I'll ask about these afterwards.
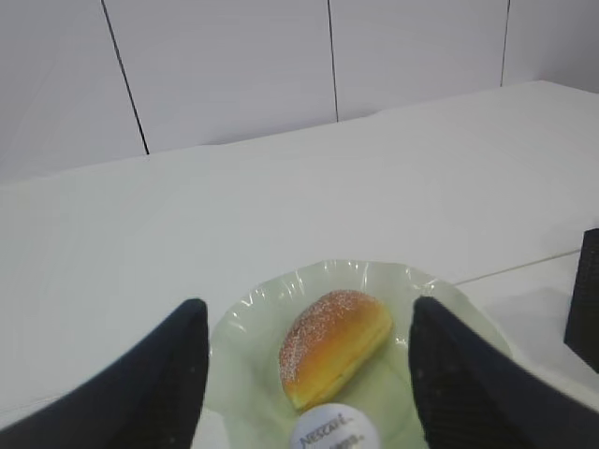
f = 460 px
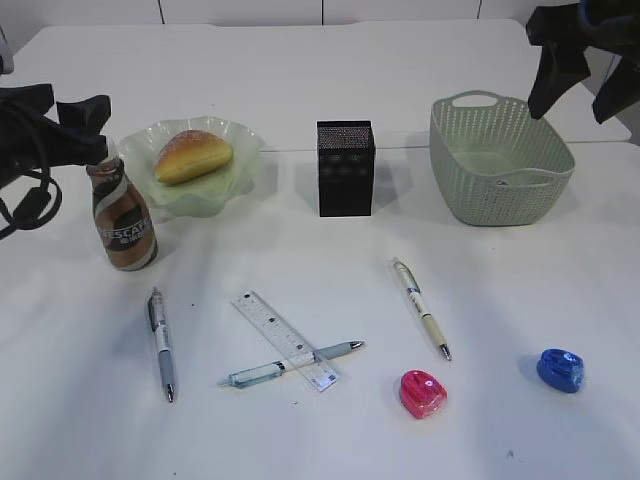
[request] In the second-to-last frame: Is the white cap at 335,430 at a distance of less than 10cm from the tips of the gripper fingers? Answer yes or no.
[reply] yes
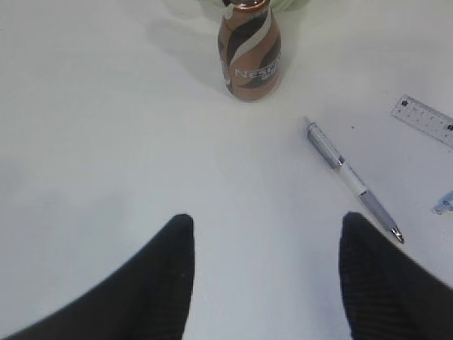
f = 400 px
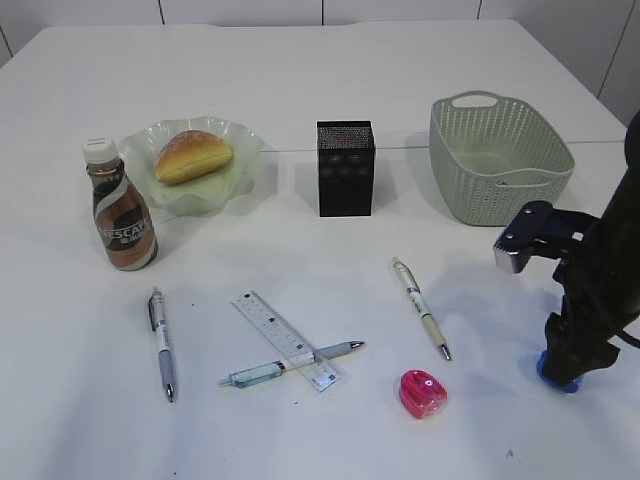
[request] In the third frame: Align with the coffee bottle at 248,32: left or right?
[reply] left
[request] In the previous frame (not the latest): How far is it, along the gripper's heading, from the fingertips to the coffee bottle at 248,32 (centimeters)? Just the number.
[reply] 22.1
